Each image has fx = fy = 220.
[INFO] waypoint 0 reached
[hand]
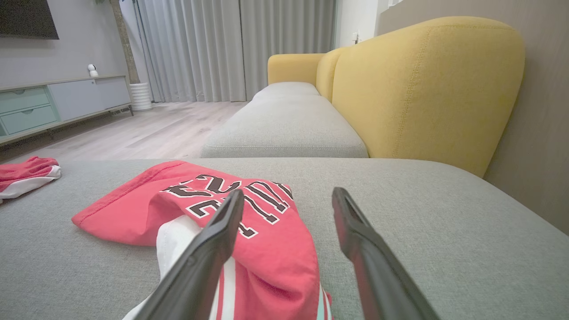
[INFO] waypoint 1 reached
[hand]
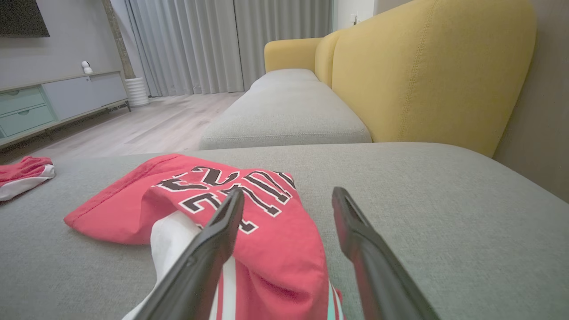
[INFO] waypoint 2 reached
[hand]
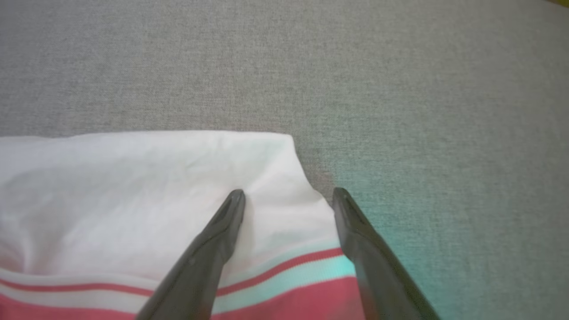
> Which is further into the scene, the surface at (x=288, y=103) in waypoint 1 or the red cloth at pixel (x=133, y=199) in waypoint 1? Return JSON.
{"answer": "surface at (x=288, y=103) in waypoint 1"}
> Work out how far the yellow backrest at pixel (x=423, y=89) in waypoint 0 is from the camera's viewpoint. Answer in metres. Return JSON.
{"answer_m": 0.532}
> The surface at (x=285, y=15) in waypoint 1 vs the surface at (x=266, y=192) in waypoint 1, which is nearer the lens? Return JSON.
{"answer": "surface at (x=266, y=192) in waypoint 1"}
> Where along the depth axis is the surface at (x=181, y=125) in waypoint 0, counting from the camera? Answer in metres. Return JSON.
{"answer_m": 2.277}
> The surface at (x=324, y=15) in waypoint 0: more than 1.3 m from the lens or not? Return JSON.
{"answer": true}
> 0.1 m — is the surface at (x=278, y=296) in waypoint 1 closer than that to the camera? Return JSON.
{"answer": false}
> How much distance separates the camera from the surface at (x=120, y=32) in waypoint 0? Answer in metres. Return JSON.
{"answer_m": 2.798}
